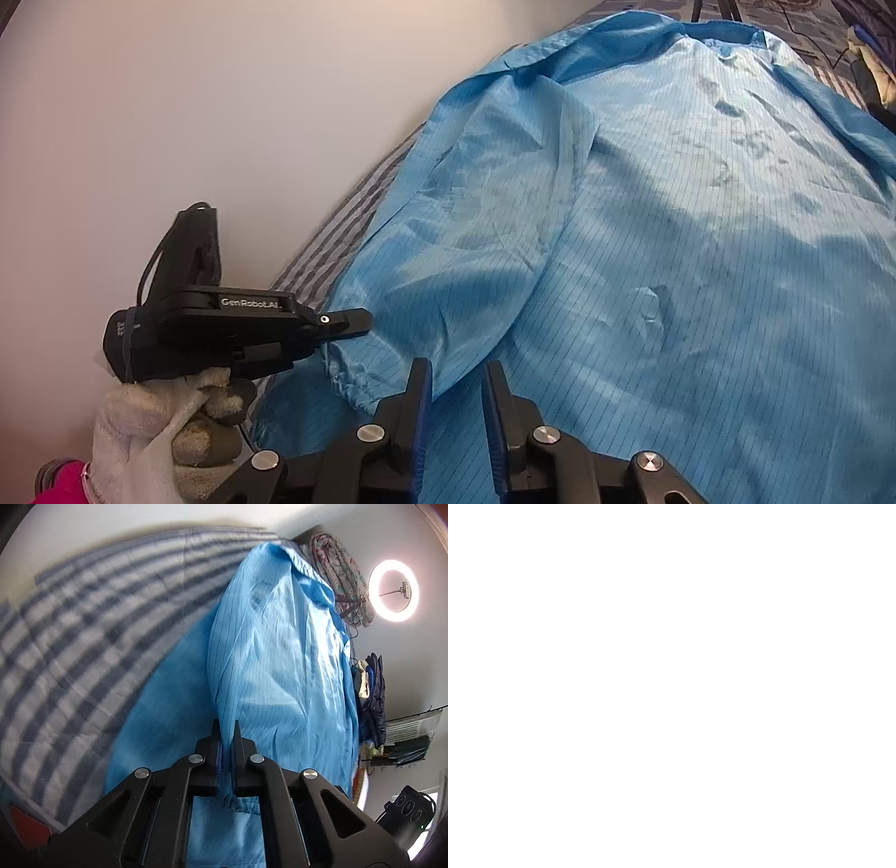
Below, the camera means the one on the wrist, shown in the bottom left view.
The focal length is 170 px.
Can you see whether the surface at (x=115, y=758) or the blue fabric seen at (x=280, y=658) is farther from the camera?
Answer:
The blue fabric seen at (x=280, y=658).
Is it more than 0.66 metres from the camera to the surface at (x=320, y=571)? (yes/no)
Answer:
Yes.
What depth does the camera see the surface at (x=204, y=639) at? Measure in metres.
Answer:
0.143 metres.
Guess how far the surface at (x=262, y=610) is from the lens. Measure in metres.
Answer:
0.200 metres.
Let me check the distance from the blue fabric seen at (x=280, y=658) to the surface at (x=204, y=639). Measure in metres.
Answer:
0.106 metres.
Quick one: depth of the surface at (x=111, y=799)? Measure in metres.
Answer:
0.045 metres.
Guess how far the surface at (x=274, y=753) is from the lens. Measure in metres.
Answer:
0.166 metres.
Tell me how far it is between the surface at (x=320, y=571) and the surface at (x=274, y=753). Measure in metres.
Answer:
1.305 metres.
